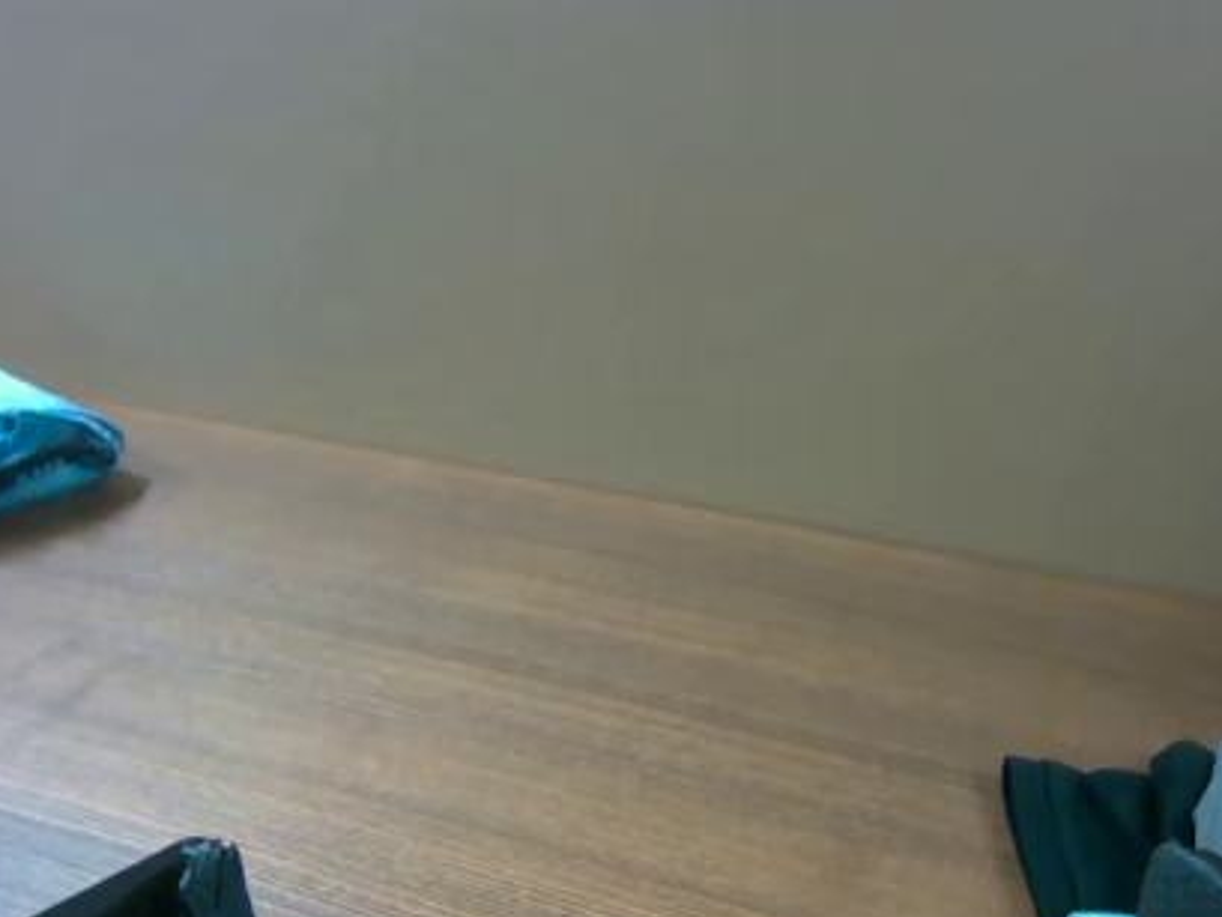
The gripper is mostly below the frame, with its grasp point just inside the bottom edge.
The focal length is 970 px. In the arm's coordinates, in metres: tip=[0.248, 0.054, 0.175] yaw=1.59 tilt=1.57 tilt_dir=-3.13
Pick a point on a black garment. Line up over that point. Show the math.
Black garment: pixel (1095, 819)
Going straight down, the gripper lands: below the image
Offset right in the image: about 0.168 m
Offset up in the image: about 0.222 m
Image right, in the arm's axes = (cos(yaw), sin(yaw)) = (cos(1.59), sin(1.59)) = (-0.019, 1.000)
Image up, in the arm's axes = (-sin(yaw), cos(yaw)) = (-1.000, -0.019)
Move = offset right * image right + offset up * image up = 0.168 * (-0.019, 1.000) + 0.222 * (-1.000, -0.019) = (-0.225, 0.164) m
Target = tip + move = (0.248, 0.054) + (-0.225, 0.164) = (0.023, 0.218) m
Distance to move = sqrt((-0.225)^2 + 0.164^2) = 0.278 m
Already lined up (within 0.02 m)? 0.278 >= 0.02, so no
